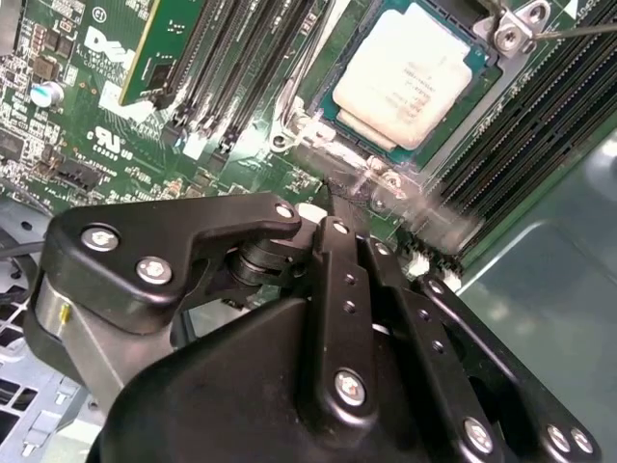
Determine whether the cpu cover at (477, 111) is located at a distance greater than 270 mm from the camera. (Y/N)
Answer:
N
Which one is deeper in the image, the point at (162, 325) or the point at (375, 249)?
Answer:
point at (375, 249)
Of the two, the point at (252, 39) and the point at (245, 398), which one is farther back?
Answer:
point at (252, 39)
